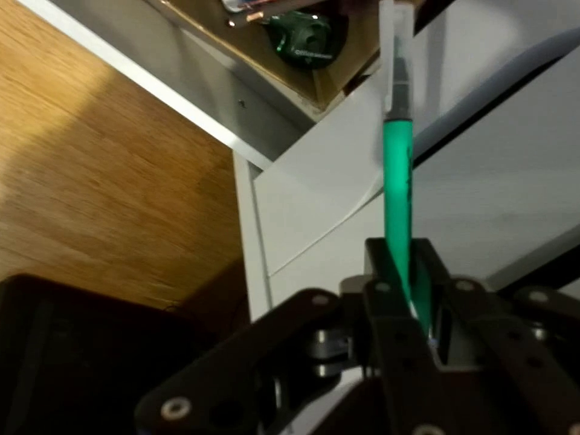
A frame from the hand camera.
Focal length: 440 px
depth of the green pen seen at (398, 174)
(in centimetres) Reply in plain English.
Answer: From where the picture was taken, the green pen seen at (398, 174) is about 16 cm away.
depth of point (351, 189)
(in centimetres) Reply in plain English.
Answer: From where the picture was taken, point (351, 189) is about 27 cm away.
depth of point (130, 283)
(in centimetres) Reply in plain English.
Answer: From where the picture was taken, point (130, 283) is about 122 cm away.
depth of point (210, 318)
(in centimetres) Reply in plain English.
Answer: From where the picture was taken, point (210, 318) is about 141 cm away.
